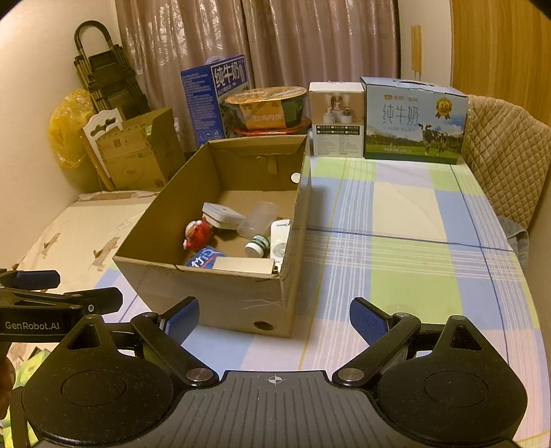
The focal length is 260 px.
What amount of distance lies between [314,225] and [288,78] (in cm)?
129.3

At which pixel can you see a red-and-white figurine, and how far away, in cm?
(197, 234), 40.5 cm

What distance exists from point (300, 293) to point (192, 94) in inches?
21.79

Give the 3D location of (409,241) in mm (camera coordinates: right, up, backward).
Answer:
(232, -5, -406)

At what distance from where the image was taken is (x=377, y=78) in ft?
1.74

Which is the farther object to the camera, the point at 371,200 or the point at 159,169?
the point at 159,169

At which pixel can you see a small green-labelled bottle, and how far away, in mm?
(257, 245), 402 mm

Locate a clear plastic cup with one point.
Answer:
(258,219)

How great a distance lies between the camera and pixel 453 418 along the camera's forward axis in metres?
0.04

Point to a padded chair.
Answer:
(506, 155)

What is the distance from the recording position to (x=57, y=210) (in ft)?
4.03

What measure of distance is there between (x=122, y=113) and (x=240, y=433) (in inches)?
72.26

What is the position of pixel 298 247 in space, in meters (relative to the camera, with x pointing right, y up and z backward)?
(0.031, -0.012, -0.348)

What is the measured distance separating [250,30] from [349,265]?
1459 millimetres

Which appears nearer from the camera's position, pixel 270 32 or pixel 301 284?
pixel 301 284

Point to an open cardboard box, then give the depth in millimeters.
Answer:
(220, 293), 261 millimeters

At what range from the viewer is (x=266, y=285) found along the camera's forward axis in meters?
0.24

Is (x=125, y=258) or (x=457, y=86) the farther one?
(x=457, y=86)

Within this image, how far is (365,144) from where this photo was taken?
1.942 feet

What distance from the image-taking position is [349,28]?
40.49 inches

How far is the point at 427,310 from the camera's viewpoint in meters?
0.31

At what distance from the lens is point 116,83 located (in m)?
1.38
